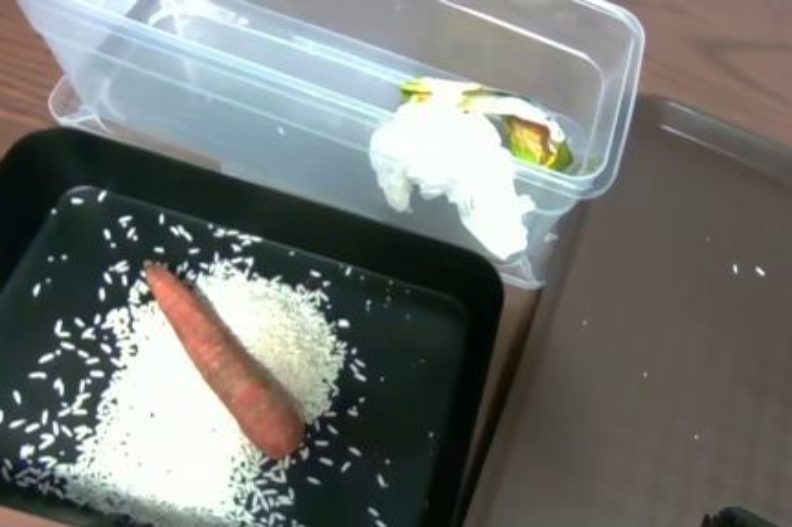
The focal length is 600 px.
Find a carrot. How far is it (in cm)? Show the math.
Location: (254, 395)
Edges: (200, 371), (240, 342)
Size in the image = √((240 - 200)² + (371 - 342)²) = 49 px
Real size ≈ 2.4 cm
Distance = focal length · real size / size in the image = 600 · 2.4 / 49 = 29.4 cm
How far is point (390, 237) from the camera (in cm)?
33.3
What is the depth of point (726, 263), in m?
0.399
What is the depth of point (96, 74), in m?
0.329
